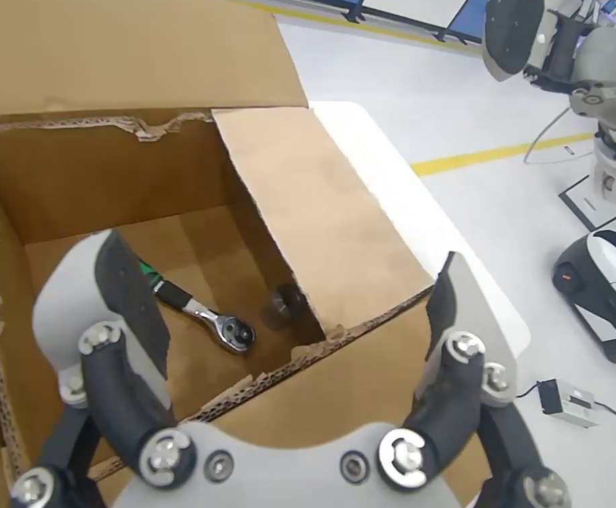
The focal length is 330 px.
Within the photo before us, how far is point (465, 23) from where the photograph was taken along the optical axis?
335.4 centimetres

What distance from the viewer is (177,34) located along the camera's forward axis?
0.28m

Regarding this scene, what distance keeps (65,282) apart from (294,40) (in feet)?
8.18

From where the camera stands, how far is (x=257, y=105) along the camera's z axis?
1.047 ft

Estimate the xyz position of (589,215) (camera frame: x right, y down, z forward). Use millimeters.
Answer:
(2091, -281, 2405)

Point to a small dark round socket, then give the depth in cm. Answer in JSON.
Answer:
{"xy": [281, 305], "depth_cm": 33.7}

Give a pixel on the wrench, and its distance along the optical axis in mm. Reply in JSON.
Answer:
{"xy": [201, 315], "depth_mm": 328}

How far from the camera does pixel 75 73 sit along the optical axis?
0.22 m

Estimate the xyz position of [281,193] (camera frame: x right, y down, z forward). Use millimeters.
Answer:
(-23, -53, 280)

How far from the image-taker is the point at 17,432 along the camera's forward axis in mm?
135

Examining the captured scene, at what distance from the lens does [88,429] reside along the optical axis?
76mm

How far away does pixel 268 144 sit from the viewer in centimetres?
30.1

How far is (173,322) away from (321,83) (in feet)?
6.60

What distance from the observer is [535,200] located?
91.64 inches

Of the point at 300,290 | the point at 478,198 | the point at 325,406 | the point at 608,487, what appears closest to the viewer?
the point at 325,406

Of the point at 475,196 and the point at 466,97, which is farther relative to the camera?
the point at 466,97

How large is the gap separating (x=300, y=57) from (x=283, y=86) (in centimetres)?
200.6

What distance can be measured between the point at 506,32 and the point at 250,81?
22.4cm
